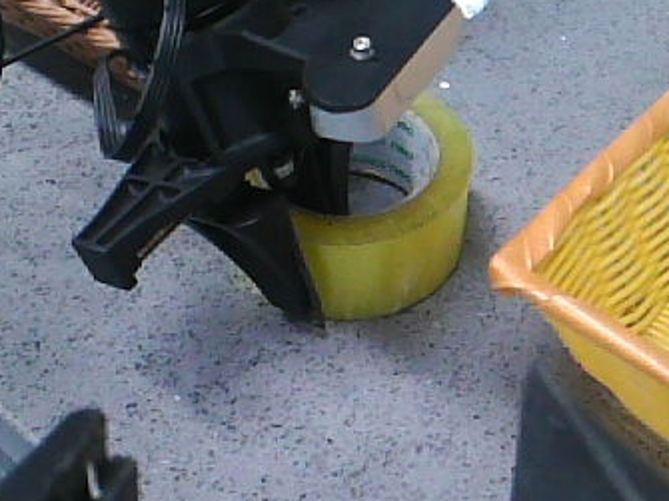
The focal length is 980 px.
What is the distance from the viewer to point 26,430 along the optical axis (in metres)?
0.382

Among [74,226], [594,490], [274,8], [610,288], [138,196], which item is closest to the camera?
[594,490]

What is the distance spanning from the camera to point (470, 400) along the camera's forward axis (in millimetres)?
397

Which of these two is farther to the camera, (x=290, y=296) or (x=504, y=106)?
(x=504, y=106)

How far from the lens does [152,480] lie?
1.211 feet

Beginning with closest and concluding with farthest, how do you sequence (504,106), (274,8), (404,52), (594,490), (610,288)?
(594,490) → (404,52) → (274,8) → (610,288) → (504,106)

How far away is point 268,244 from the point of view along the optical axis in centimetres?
37.4

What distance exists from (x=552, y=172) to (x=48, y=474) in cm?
42.3

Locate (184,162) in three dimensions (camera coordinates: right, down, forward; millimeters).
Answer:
(-53, -31, 343)

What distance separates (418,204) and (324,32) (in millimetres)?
115

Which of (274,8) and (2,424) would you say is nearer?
(274,8)

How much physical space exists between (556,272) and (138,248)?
14.6cm

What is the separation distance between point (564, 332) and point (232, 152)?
127mm

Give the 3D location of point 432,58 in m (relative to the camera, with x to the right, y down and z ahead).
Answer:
(0.030, -0.059, 0.300)

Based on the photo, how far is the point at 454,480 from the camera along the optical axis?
372 mm

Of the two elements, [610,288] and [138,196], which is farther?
[610,288]

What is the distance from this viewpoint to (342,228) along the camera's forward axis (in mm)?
390

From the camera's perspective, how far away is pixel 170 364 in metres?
0.405

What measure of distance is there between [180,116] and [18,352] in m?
0.138

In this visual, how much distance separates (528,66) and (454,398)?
232 mm

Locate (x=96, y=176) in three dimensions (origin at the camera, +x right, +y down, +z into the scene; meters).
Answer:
(-0.118, -0.037, 0.485)

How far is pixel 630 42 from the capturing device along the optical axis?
568mm

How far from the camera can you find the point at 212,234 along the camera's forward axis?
1.236 ft
